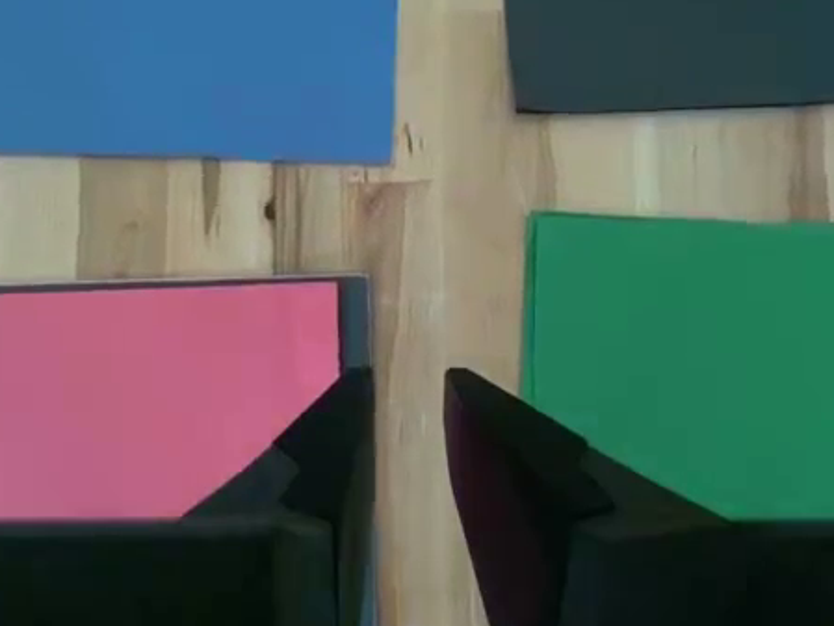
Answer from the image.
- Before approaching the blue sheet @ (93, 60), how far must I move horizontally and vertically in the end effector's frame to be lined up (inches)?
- The sideways and vertical offset from the gripper's axis to the blue sheet @ (93, 60) is 5.5 inches to the left and 2.5 inches up.
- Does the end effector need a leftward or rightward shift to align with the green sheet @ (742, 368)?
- Right, no doubt.
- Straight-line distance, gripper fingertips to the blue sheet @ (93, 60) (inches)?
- Around 10.5 inches to the blue sheet @ (93, 60).
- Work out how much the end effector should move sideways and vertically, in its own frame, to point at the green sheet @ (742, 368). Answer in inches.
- It's 6.3 inches to the right and 2.6 inches down in the gripper's frame.
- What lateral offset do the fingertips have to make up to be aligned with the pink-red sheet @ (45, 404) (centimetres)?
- 15.5 centimetres to the left.
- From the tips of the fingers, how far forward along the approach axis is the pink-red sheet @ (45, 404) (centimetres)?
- About 14.6 centimetres along the axis.
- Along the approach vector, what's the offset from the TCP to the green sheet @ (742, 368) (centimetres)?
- The green sheet @ (742, 368) is 14.1 centimetres ahead.
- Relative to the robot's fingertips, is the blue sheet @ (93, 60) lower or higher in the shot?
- In the shot, the blue sheet @ (93, 60) appears higher than the robot's fingertips.
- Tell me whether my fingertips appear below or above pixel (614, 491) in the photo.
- In the photo, the fingertips are above pixel (614, 491).
